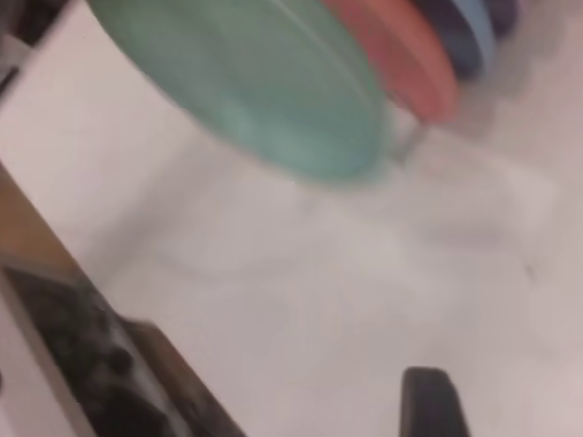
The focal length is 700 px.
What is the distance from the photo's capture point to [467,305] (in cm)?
50.1

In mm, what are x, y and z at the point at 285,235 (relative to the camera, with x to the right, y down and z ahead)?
(-5, 15, 609)

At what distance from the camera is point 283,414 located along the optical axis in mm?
553

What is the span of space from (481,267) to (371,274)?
0.285 feet

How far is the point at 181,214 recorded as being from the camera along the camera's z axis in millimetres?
688

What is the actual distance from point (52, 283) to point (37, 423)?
1.956 feet

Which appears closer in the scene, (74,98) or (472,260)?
(472,260)

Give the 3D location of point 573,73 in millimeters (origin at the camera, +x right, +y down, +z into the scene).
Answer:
(204, -105, 517)

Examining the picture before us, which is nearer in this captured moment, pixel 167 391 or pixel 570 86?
pixel 570 86

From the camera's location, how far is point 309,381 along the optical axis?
55.0 centimetres

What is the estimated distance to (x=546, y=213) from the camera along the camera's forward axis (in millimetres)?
492

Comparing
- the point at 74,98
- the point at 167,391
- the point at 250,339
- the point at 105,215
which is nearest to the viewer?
the point at 250,339

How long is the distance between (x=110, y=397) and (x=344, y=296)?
122.7 cm

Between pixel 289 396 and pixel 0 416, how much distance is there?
0.88 m

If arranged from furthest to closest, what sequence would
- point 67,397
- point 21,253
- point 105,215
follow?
point 21,253 > point 67,397 > point 105,215

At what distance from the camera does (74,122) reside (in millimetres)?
832

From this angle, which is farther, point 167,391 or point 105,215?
point 167,391

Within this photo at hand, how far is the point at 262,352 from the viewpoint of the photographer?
58.2 centimetres

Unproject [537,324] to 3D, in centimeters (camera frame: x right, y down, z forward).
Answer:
(16.5, 7.2, 47.1)

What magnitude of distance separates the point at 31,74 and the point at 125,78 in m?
0.19

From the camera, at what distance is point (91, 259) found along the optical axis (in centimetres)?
73.7

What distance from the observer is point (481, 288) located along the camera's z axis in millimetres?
500

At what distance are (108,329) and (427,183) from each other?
1391mm
